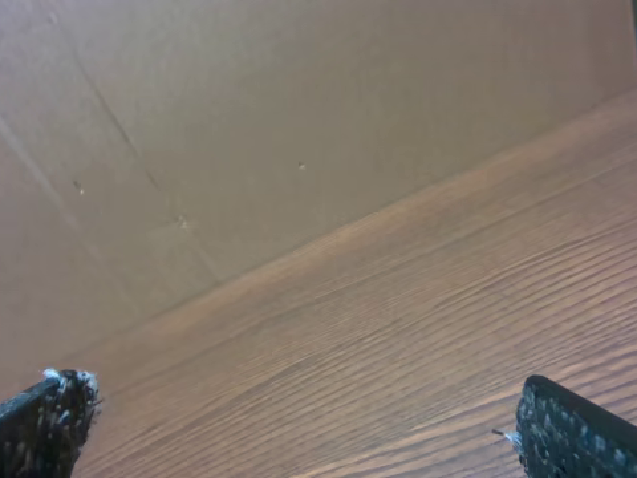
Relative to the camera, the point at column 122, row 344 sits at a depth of 0.64 metres.
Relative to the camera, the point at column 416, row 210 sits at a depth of 0.58 metres.
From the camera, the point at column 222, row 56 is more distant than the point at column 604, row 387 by 0.28 metres.
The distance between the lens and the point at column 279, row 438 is 0.34 metres.
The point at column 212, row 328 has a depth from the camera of 0.55 metres.
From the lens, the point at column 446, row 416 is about 0.29 metres away.
